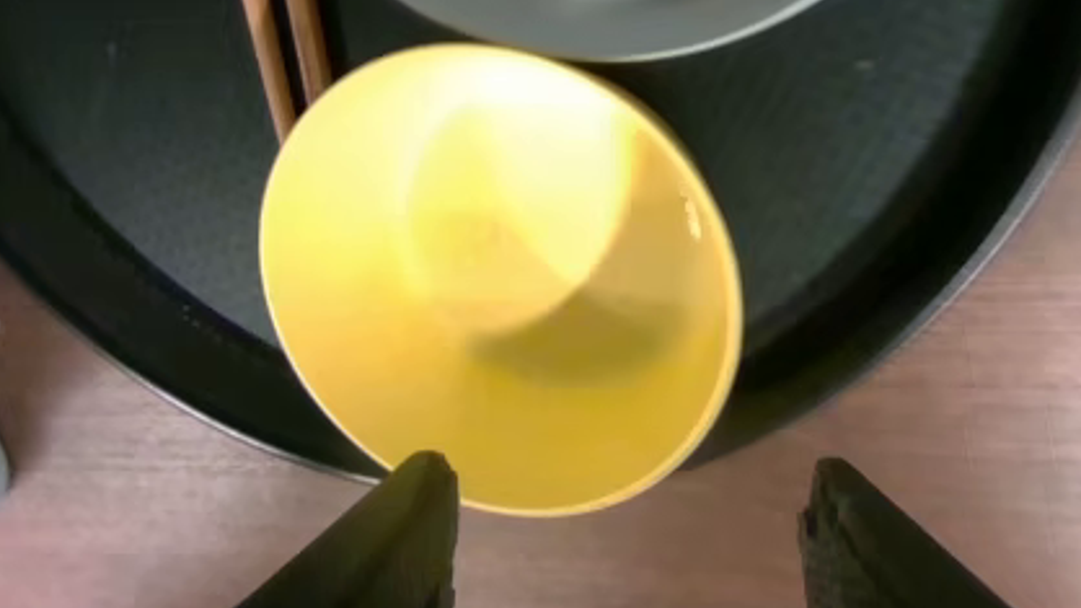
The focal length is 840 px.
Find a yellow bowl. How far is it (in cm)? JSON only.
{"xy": [503, 280], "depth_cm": 24.5}
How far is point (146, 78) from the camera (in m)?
0.26
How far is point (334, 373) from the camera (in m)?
0.22
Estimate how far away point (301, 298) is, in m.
0.22
